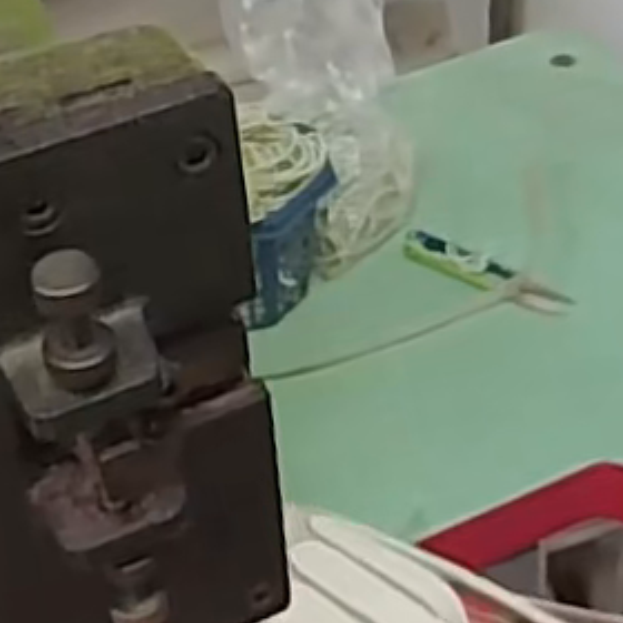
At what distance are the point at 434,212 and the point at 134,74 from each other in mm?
568

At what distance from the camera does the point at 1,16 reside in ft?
0.951

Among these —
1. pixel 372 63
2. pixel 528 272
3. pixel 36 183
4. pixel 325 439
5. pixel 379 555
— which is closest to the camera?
pixel 36 183

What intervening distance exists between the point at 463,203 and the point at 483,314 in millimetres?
95

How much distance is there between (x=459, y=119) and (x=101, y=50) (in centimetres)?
65.2

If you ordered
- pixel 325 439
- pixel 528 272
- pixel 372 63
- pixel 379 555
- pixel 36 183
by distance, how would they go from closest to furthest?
pixel 36 183, pixel 379 555, pixel 325 439, pixel 528 272, pixel 372 63

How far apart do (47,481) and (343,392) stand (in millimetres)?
444

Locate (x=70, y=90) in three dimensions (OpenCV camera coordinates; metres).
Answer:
(-0.043, -0.039, 0.221)

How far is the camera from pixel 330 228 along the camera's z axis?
75.0cm

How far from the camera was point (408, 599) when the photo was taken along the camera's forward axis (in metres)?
0.397

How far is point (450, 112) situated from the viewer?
0.870 m

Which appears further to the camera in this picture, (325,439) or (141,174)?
(325,439)

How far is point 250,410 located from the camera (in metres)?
0.271

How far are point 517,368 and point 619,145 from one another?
18.6 centimetres

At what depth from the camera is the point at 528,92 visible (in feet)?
2.891

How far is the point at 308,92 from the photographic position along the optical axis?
0.782 metres

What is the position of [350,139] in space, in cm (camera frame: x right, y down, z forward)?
(2.4, -10.5, 77.0)

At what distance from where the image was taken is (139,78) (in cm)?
22.4

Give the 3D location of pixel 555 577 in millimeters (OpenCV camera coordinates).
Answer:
(205, 225, 1126)

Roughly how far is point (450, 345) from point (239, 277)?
0.473 m

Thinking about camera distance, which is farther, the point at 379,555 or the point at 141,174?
the point at 379,555

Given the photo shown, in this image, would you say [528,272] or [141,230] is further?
[528,272]

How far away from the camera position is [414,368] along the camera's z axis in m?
0.705
